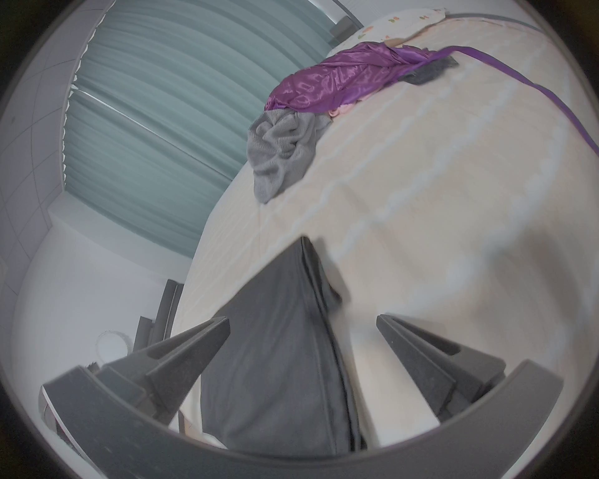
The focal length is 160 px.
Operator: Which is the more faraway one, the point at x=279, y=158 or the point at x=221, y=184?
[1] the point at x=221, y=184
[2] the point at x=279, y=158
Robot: 1
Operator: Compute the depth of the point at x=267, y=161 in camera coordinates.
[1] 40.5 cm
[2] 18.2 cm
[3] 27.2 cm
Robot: 3
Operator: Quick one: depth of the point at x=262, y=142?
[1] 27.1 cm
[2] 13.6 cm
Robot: 1
